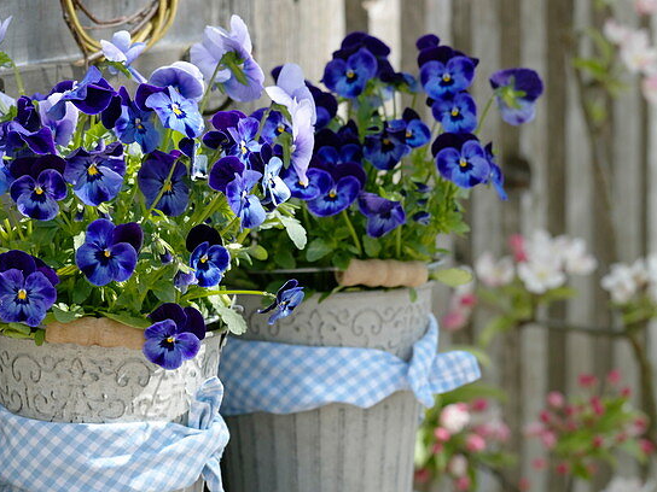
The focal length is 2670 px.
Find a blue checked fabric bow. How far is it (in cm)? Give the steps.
Position in the image: (335, 374)
Endpoints: (224, 379), (478, 365)
Apparent size = √((478 - 224)² + (379 - 365)²) = 254 px
Real size ≈ 15.5 cm
Depth = focal length × real size / apparent size = 2670 × 15.5 / 254 = 162.9 cm
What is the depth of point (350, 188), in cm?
157.6
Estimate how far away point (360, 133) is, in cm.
163.7
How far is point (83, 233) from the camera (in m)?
1.443
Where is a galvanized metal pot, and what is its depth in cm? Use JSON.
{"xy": [102, 400], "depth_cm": 146.1}
